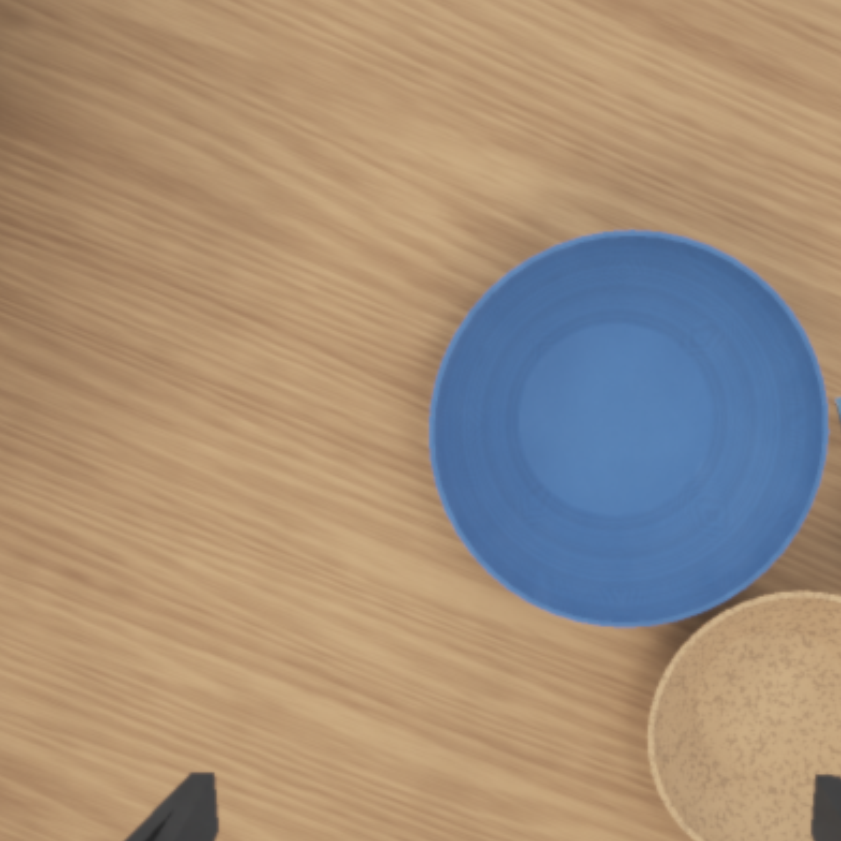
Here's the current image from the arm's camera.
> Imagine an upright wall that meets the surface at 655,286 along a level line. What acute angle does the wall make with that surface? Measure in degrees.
48
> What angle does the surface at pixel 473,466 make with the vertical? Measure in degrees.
44
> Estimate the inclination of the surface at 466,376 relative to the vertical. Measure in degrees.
39
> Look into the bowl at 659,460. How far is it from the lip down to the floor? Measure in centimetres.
3.7
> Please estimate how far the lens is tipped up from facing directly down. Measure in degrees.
8
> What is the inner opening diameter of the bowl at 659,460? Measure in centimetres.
14.1
